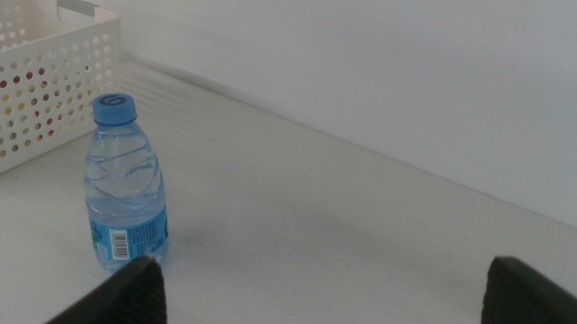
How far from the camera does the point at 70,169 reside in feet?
2.077

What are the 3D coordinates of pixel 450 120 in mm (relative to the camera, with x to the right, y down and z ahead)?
(190, -49, 627)

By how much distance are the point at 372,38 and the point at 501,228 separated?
0.261 m

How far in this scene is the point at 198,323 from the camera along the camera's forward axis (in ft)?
1.488

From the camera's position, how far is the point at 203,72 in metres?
0.831

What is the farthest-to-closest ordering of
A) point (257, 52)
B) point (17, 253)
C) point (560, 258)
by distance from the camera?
point (257, 52) > point (560, 258) > point (17, 253)

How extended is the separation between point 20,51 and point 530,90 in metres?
0.534

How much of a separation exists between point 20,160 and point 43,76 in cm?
10.4

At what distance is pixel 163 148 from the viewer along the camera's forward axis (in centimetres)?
68.2

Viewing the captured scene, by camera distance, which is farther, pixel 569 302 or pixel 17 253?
pixel 17 253

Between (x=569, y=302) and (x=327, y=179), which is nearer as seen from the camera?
(x=569, y=302)

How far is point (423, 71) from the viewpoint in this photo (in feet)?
2.027

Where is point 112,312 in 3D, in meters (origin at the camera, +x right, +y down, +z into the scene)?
(-0.029, 0.025, 0.091)

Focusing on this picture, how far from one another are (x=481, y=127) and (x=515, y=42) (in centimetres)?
10.7

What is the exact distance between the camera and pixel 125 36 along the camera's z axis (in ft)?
2.949

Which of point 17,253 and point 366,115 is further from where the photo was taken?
point 366,115

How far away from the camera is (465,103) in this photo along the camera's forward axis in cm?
60.7

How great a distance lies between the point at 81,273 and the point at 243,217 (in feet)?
0.546

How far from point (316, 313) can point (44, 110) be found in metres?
0.394

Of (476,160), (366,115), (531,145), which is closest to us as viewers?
(531,145)

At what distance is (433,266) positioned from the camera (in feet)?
1.726

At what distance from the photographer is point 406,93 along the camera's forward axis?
64.4 centimetres

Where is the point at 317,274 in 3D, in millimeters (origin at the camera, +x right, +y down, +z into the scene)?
(27, 106, 509)
